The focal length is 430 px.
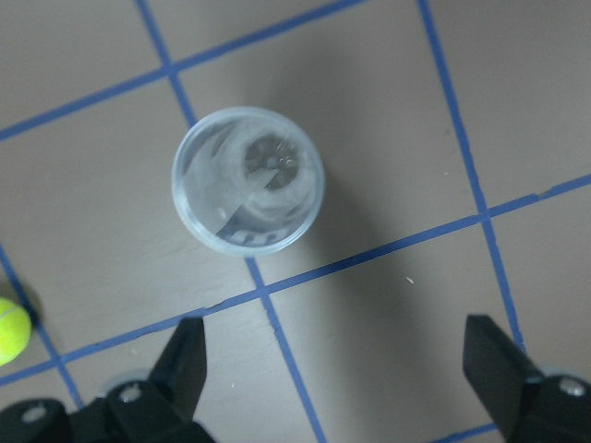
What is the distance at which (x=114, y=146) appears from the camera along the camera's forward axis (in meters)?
0.426

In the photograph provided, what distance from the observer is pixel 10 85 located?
0.415 m

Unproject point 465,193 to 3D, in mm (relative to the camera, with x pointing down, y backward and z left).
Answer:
(-27, -435, -164)

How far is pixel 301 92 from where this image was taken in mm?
417

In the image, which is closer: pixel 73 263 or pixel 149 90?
pixel 149 90

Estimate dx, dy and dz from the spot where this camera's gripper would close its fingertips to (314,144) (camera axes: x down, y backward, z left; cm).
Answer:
(-11.3, -26.7, 0.0)

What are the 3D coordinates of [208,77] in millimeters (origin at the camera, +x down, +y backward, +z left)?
(-137, -414, 91)

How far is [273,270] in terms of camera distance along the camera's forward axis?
0.451 metres

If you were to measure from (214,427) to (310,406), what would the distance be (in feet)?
0.367

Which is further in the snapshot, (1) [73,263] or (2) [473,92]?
(1) [73,263]

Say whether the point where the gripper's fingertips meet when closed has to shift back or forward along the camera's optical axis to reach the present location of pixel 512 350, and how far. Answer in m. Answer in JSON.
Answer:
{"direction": "back", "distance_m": 0.041}

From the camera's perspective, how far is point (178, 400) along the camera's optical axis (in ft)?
0.374

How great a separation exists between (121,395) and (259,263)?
1.159 ft

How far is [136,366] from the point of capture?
473 mm

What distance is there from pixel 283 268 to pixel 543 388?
0.357 meters

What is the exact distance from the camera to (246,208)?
43.7 centimetres

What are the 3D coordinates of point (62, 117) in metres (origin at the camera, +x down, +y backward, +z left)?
(-0.100, -0.421, 0.235)

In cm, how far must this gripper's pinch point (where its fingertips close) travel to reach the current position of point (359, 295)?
30.4

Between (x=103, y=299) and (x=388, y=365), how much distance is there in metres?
0.313

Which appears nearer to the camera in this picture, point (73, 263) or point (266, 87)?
point (266, 87)

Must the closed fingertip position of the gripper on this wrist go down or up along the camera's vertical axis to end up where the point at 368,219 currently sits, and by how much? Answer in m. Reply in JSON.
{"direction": "up", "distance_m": 0.039}

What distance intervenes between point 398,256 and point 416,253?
18 millimetres

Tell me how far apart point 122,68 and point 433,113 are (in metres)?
0.303

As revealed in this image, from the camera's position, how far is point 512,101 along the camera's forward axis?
1.372ft

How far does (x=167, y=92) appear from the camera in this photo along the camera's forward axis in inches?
16.39
